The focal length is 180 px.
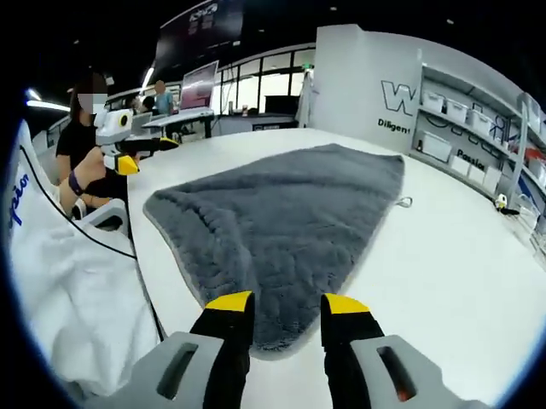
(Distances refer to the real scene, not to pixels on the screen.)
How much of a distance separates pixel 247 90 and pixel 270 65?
1100 millimetres

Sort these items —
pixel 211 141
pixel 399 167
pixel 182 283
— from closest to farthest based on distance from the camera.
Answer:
pixel 182 283
pixel 399 167
pixel 211 141

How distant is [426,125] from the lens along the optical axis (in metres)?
1.673

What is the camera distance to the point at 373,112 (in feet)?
7.008

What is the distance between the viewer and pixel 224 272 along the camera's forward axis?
153 millimetres

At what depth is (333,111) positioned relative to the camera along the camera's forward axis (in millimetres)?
2432

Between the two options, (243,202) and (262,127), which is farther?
(262,127)

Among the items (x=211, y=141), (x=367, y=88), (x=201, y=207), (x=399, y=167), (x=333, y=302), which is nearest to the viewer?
(x=333, y=302)

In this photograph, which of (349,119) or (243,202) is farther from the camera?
(349,119)

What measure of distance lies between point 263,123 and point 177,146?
2232mm

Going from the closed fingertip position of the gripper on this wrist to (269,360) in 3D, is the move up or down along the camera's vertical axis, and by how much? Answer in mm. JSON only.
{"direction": "down", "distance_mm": 48}

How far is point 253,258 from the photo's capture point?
170 millimetres

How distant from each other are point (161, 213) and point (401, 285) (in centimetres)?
32.5

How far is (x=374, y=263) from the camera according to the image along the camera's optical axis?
0.589 feet

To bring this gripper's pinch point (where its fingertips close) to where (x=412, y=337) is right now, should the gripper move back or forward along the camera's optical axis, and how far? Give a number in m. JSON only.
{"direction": "back", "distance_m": 0.029}

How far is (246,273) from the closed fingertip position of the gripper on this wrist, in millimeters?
52

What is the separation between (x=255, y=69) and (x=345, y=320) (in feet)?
17.451

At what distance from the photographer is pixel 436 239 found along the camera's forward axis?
220mm

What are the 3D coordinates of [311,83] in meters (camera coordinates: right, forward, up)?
(0.439, 2.226, 1.986)

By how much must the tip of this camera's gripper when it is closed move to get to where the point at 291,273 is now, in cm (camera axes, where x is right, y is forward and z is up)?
(-0.4, 3.2, 0.0)

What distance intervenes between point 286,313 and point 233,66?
621.4cm

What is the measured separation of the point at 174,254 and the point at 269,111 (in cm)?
422.3

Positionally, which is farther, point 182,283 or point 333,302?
point 182,283

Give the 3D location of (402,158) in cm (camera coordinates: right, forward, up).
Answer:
(43.0, 52.9, 19.7)

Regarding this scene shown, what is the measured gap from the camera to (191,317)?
116 millimetres

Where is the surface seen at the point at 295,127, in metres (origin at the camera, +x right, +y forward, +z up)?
(0.200, 2.672, 1.369)

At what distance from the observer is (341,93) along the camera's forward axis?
2215 mm
